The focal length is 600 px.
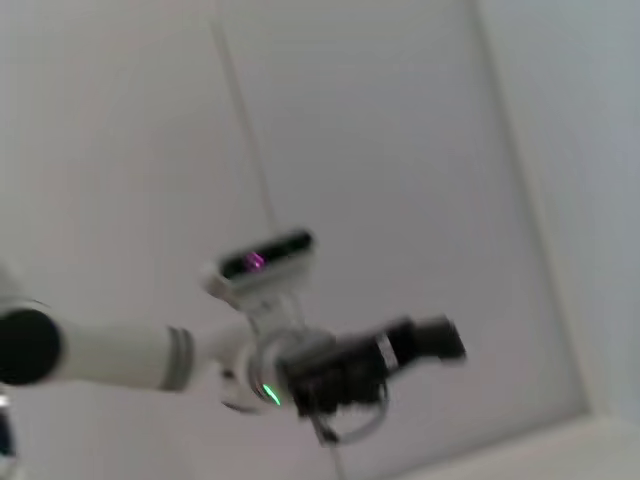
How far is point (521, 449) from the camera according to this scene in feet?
2.69

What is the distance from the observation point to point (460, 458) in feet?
2.75

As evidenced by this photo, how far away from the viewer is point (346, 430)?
33.48 inches

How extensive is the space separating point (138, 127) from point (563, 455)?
70.0 centimetres

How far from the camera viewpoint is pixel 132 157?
2.680 feet

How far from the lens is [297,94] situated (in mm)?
857

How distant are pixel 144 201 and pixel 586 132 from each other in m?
0.58

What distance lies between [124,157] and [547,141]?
0.57 metres

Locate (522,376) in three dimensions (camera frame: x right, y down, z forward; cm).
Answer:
(29.1, 20.1, 90.7)

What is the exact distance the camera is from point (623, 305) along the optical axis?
796 millimetres

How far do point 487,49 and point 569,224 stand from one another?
279 mm

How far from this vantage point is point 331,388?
467 millimetres

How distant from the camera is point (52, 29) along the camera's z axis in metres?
0.80

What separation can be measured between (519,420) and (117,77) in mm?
747

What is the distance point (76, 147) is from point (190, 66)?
18.6cm

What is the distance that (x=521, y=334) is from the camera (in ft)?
2.98

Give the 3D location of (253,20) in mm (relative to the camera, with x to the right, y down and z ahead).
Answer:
(-102, -309, 851)

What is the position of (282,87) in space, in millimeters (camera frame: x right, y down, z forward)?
(-62, -217, 854)
